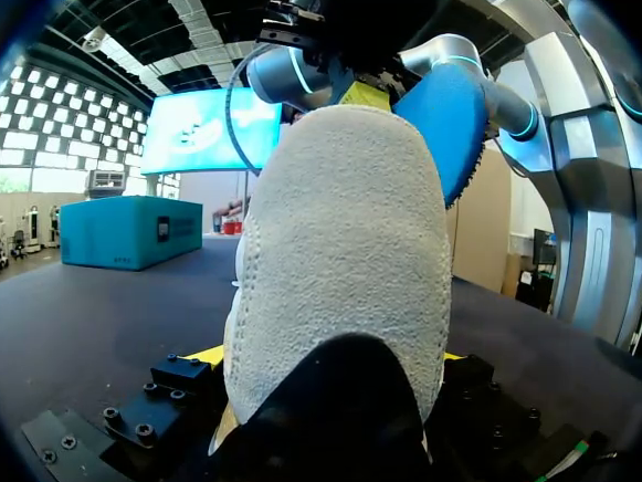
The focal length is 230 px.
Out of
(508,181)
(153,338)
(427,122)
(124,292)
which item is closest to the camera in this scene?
(427,122)

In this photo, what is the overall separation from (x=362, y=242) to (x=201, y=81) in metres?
5.80

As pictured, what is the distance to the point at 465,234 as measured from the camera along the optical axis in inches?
87.05

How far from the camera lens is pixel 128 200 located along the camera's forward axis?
31.4 centimetres

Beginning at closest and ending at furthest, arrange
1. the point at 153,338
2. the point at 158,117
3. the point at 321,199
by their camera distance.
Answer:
1. the point at 321,199
2. the point at 153,338
3. the point at 158,117

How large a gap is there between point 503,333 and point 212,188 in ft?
8.81

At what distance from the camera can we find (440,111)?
0.07 m

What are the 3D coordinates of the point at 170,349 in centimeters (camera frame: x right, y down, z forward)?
(-11.4, 8.0, 13.5)

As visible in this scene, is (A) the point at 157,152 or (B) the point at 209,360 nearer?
(B) the point at 209,360

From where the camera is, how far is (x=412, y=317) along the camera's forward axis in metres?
0.05

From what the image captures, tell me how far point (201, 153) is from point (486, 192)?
2797 mm

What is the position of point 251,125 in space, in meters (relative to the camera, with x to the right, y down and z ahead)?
(-0.479, -0.804, 1.430)

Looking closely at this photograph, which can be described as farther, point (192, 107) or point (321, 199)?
point (192, 107)

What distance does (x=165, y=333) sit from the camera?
0.16 m

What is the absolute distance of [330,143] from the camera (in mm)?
57

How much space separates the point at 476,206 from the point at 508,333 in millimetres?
2564

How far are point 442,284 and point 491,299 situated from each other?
34.0 cm

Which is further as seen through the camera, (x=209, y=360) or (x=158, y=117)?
(x=158, y=117)

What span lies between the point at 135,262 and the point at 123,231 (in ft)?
0.21

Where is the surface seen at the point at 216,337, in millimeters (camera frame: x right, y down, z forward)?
(-87, 79, 167)

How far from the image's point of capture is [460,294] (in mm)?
313

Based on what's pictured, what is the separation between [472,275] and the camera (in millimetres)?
2267

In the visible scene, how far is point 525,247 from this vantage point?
1.97 m
